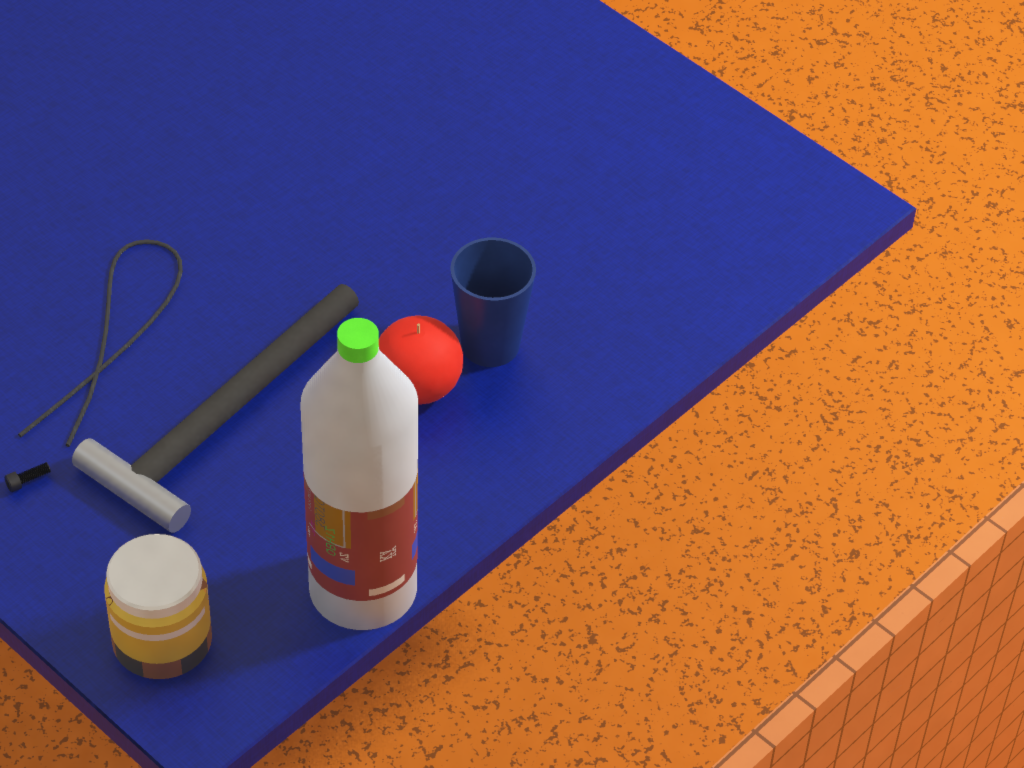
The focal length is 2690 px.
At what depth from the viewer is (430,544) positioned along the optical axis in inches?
87.51

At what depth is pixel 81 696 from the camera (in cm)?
211.9

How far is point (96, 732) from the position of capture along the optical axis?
2857 mm

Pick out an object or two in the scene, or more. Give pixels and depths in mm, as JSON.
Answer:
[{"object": "bottle", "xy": [360, 483], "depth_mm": 2020}]

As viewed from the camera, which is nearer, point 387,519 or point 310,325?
point 387,519

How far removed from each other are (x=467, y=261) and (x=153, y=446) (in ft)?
1.024

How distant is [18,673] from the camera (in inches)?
114.25

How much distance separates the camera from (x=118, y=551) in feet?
6.853

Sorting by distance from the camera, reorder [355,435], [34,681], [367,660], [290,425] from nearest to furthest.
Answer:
[355,435] → [367,660] → [290,425] → [34,681]

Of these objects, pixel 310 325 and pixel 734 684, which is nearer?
pixel 310 325

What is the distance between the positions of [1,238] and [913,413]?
47.51 inches

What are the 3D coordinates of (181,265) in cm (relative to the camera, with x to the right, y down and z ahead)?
(-29.6, -10.6, 241.1)

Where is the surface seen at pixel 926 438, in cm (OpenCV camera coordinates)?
(48.5, 6.4, 315.2)

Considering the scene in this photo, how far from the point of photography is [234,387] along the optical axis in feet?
7.521

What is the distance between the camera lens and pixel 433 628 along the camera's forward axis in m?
2.956

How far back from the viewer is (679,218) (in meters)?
2.473

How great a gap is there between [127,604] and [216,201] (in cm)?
53.1

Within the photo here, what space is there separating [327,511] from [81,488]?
11.45 inches
